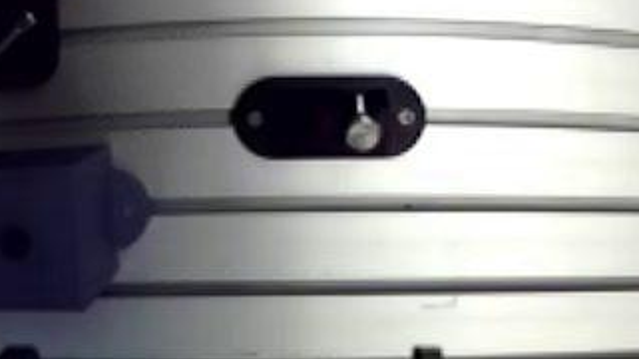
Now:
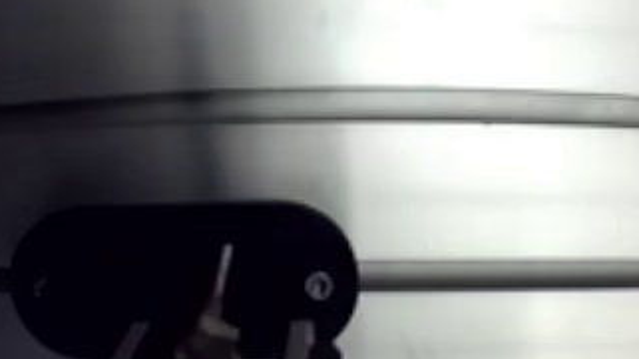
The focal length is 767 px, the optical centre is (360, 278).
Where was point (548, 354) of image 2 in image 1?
[524, 163]
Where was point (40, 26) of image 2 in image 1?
out of view
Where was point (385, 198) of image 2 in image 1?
[438, 75]
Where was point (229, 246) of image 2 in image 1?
[361, 94]
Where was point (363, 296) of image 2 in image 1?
[428, 127]
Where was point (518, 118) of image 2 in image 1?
[506, 37]
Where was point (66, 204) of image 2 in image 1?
[266, 75]
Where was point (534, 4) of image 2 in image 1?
out of view
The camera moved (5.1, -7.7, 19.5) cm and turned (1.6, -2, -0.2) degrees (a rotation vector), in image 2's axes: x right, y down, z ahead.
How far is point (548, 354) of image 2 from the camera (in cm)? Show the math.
In image 1: (524, 163)
Lens distortion: small
Corrected for the turn = (524, 163) rotated by (-1.6, 2, 0.2) degrees = (552, 185)
Disparity in y = 185 - 354 = -169 px
Pixels from centre = 185 - 278 = -93 px
Depth = (focal length * move down - pixels from centre * move ahead) / disparity = (767 * (-7.7) - (-93) * 19.5) / (-169) = (-5905.9 - (-1813.5)) / (-169) = -4092.4 / (-169) = 24.2 cm
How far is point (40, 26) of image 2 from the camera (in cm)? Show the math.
In image 1: out of view, so can't triangulate
Depth ≈ 20.0 cm
